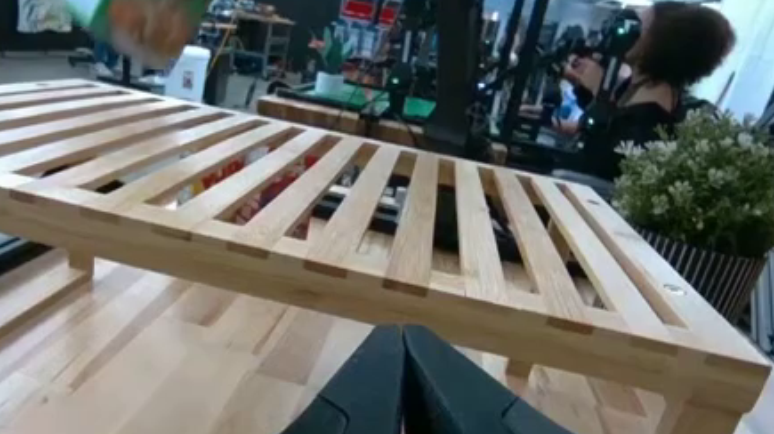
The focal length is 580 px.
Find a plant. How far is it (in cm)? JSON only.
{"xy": [712, 185], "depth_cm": 51.5}
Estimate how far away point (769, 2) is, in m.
3.478
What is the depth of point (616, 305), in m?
0.212
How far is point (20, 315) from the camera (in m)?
0.430
